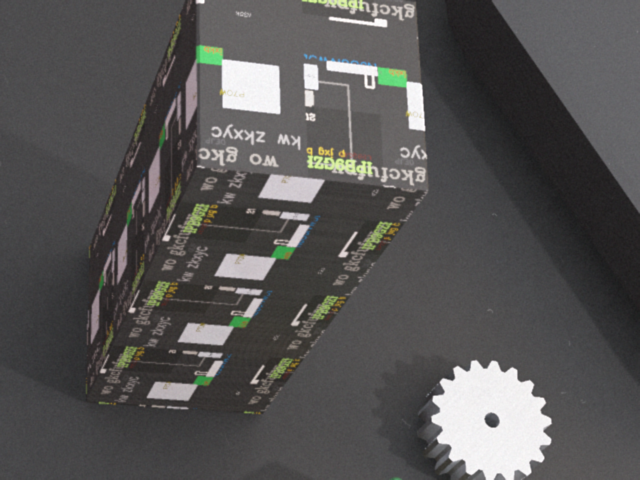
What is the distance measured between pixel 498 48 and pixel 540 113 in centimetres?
3.5

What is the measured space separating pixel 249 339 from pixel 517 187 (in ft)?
0.654

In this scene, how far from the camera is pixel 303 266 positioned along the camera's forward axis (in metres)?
0.565

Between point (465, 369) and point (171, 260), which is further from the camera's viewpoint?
point (465, 369)

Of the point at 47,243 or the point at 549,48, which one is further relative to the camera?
the point at 549,48

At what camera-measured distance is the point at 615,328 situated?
29.76 inches

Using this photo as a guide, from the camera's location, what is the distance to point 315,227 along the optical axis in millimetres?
539

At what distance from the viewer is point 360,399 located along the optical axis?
0.707 m

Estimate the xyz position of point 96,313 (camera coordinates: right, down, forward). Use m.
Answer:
(-0.086, 0.028, 0.666)

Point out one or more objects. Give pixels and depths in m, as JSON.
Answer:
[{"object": "gear", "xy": [484, 425], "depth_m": 0.697}]

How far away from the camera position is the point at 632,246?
0.749m

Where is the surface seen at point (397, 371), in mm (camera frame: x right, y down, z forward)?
(32, 54, 717)

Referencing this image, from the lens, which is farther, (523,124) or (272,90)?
(523,124)

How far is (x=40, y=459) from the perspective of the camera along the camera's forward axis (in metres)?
0.658

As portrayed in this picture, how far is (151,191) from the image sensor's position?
1.874 ft

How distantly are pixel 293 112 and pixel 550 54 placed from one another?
12.43 inches

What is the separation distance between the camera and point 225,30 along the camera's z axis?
1.714 ft

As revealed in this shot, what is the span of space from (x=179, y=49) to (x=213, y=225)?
0.188 feet
